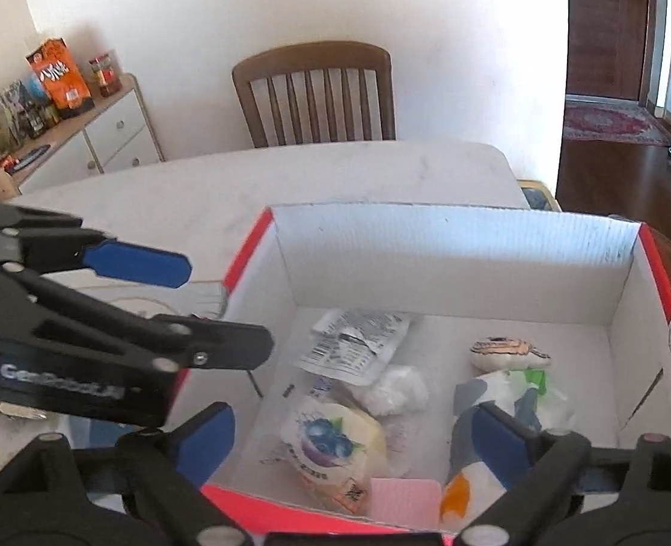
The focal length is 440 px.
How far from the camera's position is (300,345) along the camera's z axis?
37.0 cm

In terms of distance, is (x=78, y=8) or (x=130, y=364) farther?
(x=78, y=8)

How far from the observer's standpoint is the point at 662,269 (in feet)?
0.727

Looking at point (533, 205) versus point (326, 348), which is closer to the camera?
point (326, 348)

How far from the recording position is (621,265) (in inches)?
11.04

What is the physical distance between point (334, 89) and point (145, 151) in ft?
2.131

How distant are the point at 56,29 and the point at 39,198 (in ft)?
2.763

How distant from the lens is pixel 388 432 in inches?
11.47

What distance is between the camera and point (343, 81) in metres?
1.151

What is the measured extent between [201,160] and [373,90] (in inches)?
24.52

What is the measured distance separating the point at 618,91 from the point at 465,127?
2.090 metres

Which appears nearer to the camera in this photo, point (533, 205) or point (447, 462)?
point (447, 462)

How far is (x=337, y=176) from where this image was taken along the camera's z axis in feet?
1.894

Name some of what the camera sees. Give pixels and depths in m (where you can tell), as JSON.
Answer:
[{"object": "wooden chair", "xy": [313, 92], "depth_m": 1.209}, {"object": "painted stone-like toy", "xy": [508, 351], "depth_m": 0.278}, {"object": "printed clear packet", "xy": [355, 345]}, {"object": "tissue pack", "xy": [496, 399]}, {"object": "blueberry bread pack", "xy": [328, 435], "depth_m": 0.254}]

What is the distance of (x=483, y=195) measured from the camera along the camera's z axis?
1.625 ft

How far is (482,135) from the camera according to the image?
4.094ft

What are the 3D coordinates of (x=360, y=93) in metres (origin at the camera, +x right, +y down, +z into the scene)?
(0.064, -0.488, 1.147)

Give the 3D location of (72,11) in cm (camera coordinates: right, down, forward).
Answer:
(-86.3, -87.0, 109.4)
